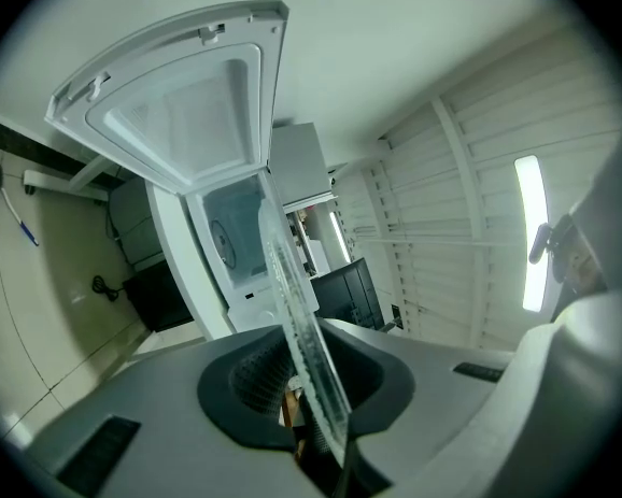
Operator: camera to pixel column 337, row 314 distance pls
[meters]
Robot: 1.322 m
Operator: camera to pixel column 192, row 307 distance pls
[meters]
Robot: 0.255 m
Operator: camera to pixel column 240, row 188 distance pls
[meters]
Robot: 0.541 m
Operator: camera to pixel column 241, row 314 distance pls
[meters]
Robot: 0.410 m
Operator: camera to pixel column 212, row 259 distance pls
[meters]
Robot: 0.396 m
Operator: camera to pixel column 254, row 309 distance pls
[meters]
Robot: 0.417 m
